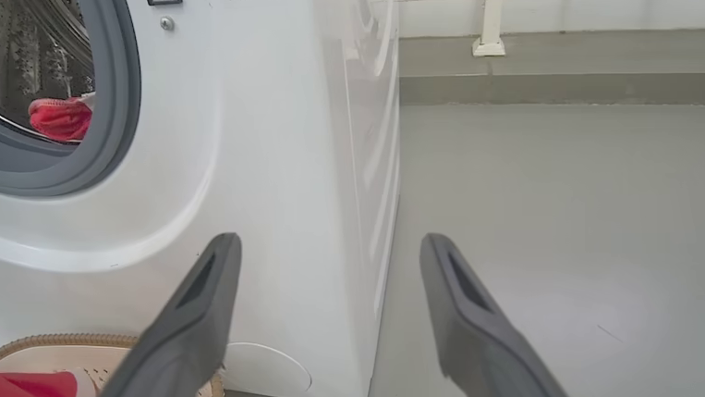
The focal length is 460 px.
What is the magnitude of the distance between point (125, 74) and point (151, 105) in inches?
1.03

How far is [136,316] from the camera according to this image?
43.8 centimetres

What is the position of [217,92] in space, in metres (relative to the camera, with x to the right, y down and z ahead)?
(-0.083, -0.065, 0.268)

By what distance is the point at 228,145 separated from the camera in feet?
0.935

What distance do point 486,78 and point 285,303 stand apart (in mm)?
751

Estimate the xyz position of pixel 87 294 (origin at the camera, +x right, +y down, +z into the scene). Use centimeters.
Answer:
(-26.4, 9.6, 43.0)

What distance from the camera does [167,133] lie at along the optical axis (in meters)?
0.311

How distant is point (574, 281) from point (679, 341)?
12.4 cm

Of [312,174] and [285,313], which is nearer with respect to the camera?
[312,174]

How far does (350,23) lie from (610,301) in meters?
0.503

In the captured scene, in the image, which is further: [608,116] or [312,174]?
[608,116]

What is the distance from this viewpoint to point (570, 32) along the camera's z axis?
3.513 ft

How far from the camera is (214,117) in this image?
11.17 inches

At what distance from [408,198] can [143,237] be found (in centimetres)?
47.8

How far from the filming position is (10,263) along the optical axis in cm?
42.1

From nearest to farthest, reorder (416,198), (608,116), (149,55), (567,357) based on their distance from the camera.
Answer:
(149,55) < (567,357) < (416,198) < (608,116)

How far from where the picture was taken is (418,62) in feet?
3.351

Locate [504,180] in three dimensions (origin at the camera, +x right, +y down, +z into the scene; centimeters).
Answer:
(25.5, -3.1, 79.1)

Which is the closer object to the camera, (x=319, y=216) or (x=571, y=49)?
(x=319, y=216)

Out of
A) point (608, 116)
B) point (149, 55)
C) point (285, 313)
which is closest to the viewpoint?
point (149, 55)

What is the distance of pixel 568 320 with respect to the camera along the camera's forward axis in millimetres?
574

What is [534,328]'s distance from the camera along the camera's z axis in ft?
1.867

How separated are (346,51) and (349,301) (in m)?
0.194
